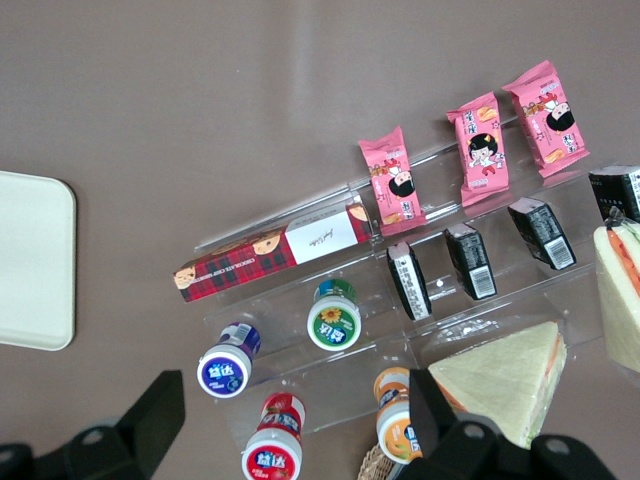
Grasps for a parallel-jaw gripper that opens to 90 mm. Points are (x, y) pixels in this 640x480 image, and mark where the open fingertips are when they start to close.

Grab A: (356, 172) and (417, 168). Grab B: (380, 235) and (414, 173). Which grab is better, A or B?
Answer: A

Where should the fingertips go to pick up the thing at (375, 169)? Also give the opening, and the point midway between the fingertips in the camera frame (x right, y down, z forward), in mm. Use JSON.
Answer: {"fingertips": [[357, 165], [421, 195]], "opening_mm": 90, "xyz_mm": [83, -76, 493]}

